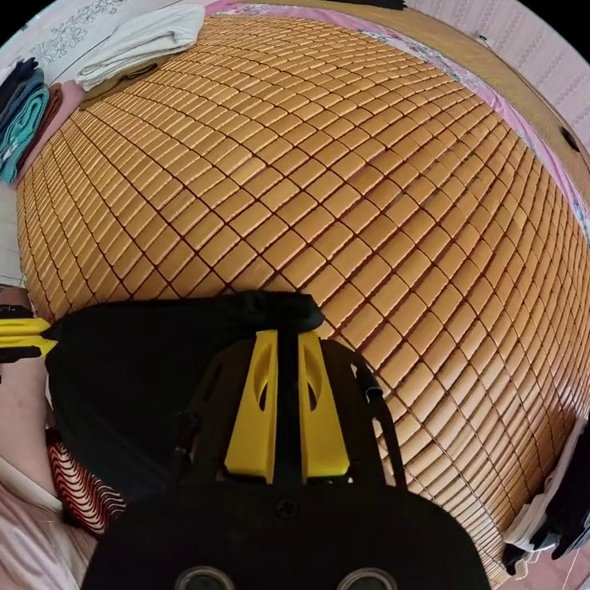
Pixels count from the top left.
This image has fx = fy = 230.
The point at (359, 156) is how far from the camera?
That's 251mm.
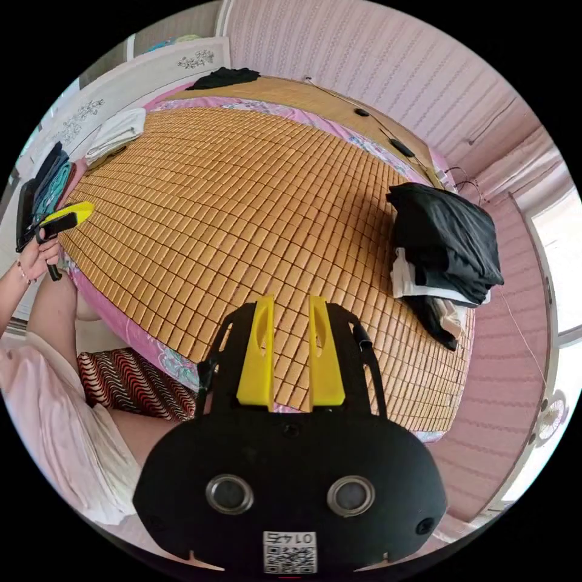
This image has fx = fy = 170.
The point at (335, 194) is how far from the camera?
That's 430mm.
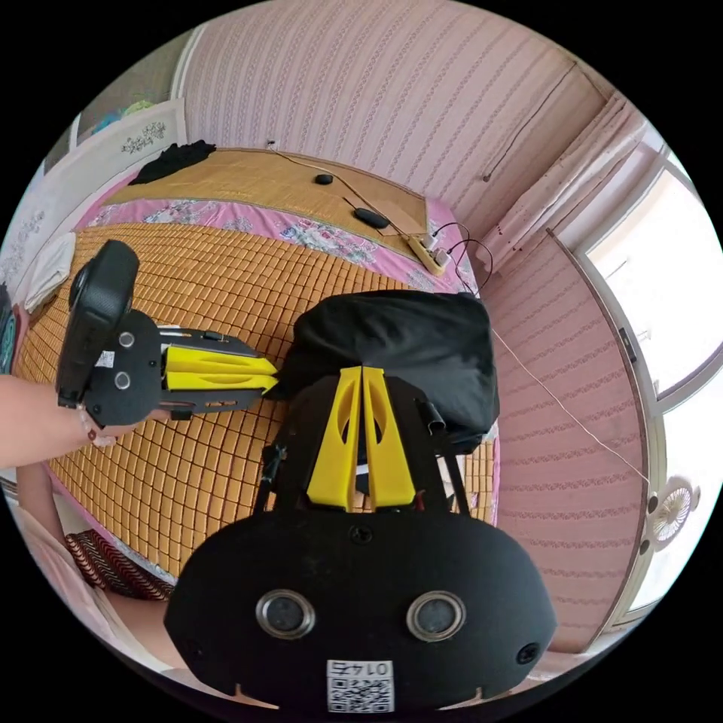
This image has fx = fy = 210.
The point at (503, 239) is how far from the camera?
That's 1209mm.
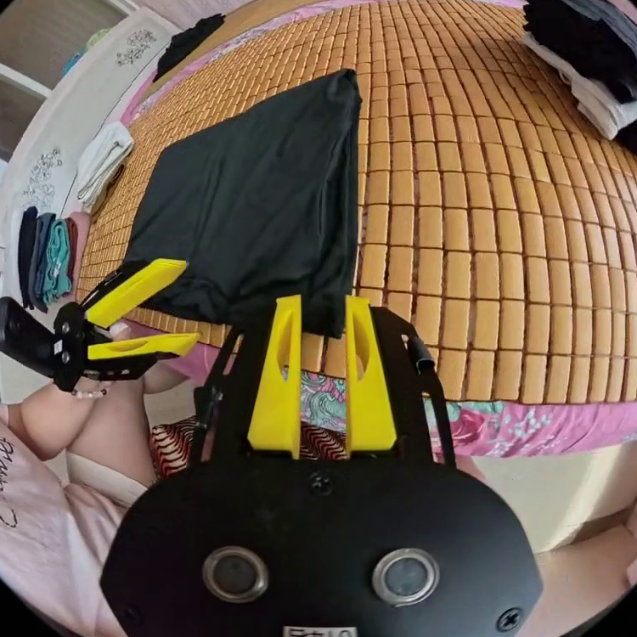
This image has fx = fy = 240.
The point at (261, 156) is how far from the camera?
That's 282mm.
